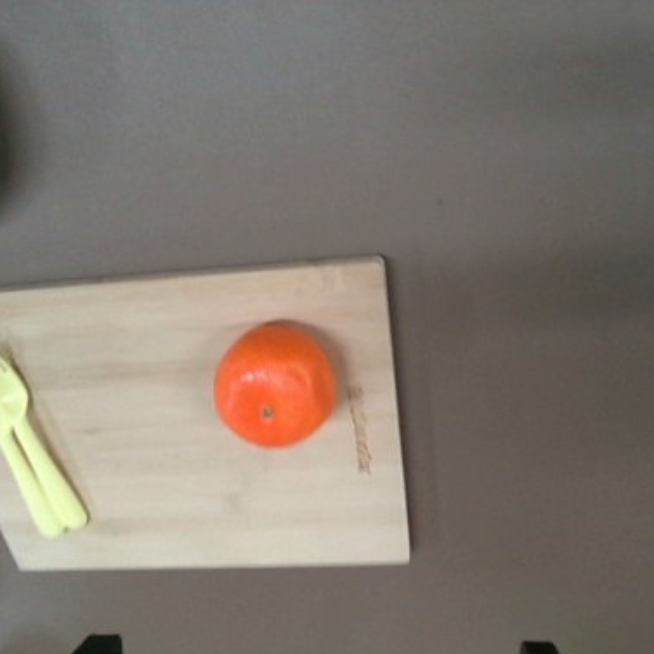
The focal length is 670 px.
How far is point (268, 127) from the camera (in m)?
0.39
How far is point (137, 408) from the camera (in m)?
0.48
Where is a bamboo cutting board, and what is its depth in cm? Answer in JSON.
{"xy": [118, 356], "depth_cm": 45.7}
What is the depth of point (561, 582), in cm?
53.9
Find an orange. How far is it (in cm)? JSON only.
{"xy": [276, 380], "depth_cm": 39.3}
